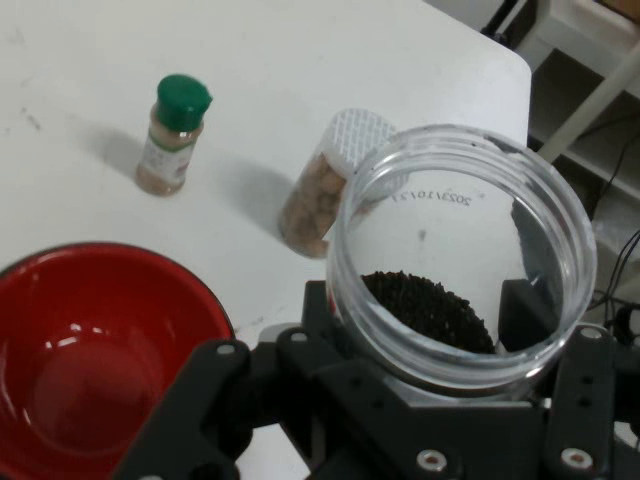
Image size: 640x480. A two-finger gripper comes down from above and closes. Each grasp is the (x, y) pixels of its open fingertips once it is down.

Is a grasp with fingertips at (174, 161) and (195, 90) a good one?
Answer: Yes

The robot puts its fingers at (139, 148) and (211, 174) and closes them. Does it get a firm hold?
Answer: No

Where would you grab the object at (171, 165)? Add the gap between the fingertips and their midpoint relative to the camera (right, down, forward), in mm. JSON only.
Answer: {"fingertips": [[134, 109], [217, 135]], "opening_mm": 60, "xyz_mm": [-105, -85, 443]}

